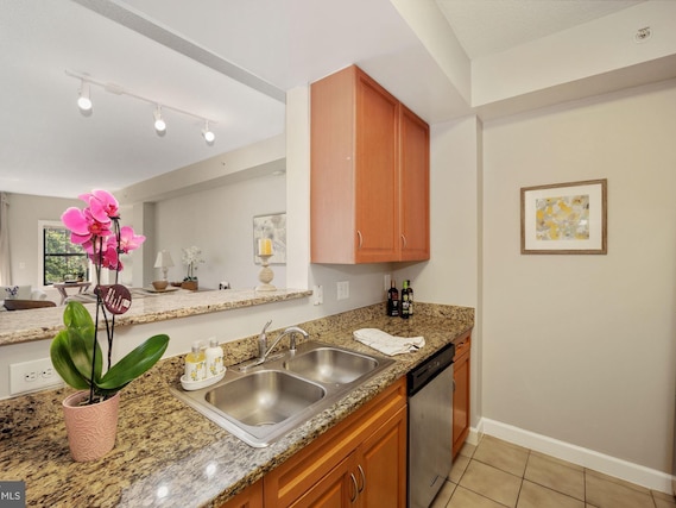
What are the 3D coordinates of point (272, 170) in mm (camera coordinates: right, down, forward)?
(-840, -1055, 3937)

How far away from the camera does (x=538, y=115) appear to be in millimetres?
2224

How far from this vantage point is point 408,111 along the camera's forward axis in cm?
217

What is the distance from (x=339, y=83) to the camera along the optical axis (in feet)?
5.58

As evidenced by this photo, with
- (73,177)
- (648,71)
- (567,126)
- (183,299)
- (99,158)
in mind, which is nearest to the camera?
(183,299)

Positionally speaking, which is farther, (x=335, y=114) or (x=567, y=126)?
(x=567, y=126)

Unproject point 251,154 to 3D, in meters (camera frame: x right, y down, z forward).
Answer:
(-1.08, -1.23, 3.81)

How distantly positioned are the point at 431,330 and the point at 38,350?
1.92 meters

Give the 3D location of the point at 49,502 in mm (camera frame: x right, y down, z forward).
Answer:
(-598, 514, 619)

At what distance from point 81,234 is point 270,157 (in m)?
3.09

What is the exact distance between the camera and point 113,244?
2.51 feet

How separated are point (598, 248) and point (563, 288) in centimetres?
32

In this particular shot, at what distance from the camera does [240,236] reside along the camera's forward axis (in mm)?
4535

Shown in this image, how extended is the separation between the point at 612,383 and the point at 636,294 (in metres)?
0.57

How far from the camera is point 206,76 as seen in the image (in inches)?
91.7

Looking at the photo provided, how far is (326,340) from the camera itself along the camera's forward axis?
1.79 meters

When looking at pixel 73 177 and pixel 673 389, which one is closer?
pixel 673 389

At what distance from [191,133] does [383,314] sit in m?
2.86

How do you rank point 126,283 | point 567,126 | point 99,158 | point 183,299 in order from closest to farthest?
point 183,299
point 567,126
point 99,158
point 126,283

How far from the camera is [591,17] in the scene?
6.00ft

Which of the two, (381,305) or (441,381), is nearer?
(441,381)

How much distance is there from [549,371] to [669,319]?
0.70 meters

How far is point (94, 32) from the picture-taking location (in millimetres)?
1790
